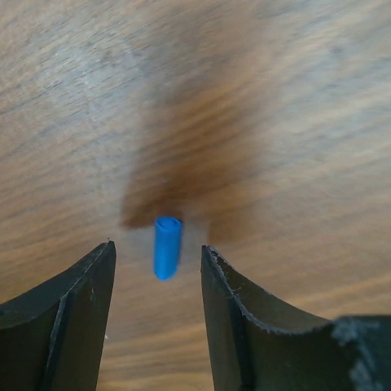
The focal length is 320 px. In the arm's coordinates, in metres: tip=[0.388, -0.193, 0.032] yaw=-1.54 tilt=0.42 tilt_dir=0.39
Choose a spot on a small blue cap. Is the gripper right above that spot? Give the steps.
Small blue cap: at (167, 247)
Spot straight below the gripper: (158, 246)
Offset right in the picture ≈ 0.004 m
Offset up in the picture ≈ 0.000 m
Picture right, in the arm's axes = (cos(yaw), sin(yaw)) = (cos(-1.54), sin(-1.54)) = (0.031, -1.000)
Picture up, in the arm's axes = (-sin(yaw), cos(yaw)) = (1.000, 0.031)
Move = offset right × picture right + offset up × picture up = 0.004 × (0.031, -1.000) + 0.000 × (1.000, 0.031) = (0.000, -0.004) m
Goal = tip + move = (0.388, -0.193) + (0.000, -0.004) = (0.388, -0.197) m
Distance to move = √(0.000² + (-0.004)²) = 0.004 m
Lined up (within 0.02 m)? 0.004 < 0.02, so yes
